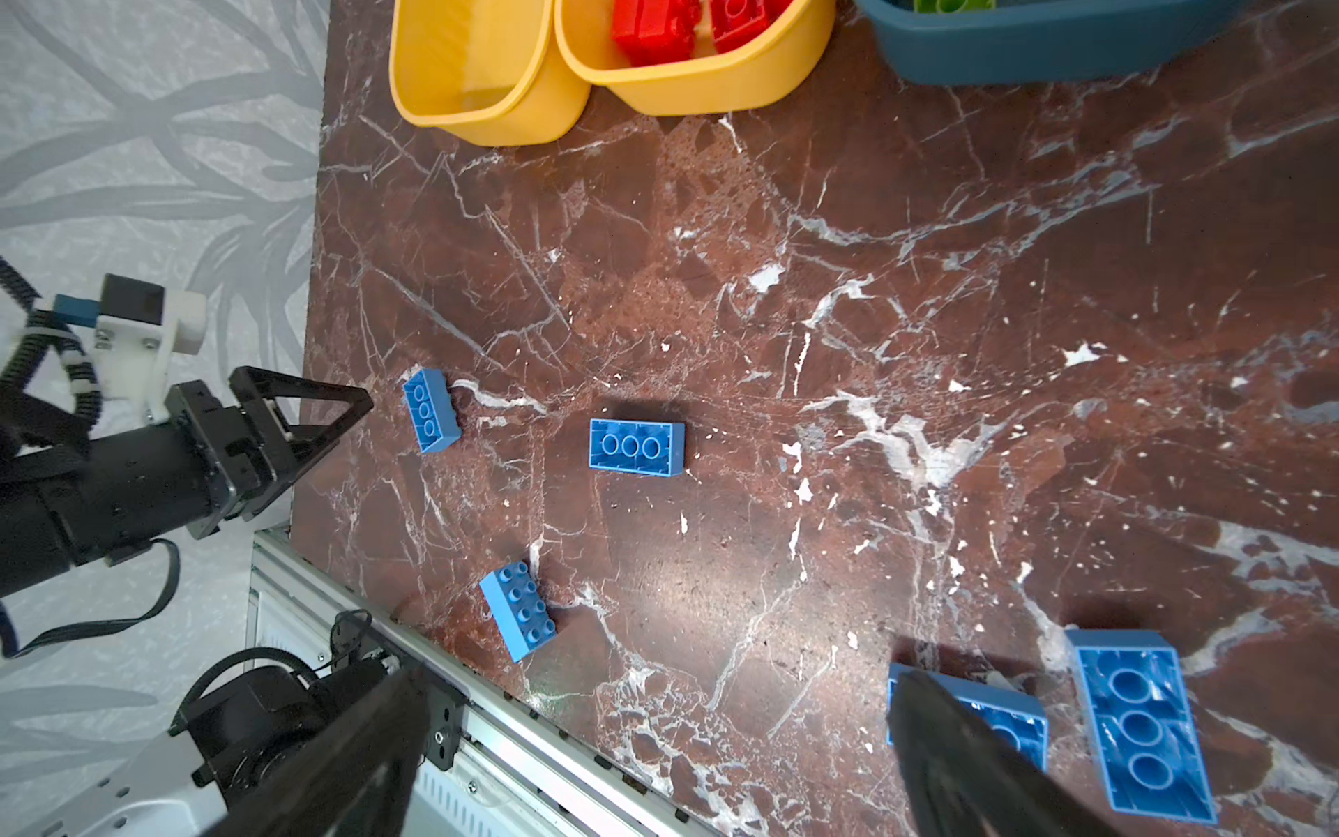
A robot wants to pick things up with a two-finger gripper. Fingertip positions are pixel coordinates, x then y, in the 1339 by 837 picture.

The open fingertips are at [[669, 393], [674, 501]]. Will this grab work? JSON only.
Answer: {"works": true}

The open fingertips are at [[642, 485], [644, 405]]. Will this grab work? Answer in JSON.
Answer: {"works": true}

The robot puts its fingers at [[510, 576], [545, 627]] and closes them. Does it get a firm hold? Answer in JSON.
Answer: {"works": false, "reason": "too_narrow"}

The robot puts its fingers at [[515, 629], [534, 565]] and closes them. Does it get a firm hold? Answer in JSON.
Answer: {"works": true}

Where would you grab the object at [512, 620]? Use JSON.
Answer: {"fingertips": [[513, 557], [545, 654]]}

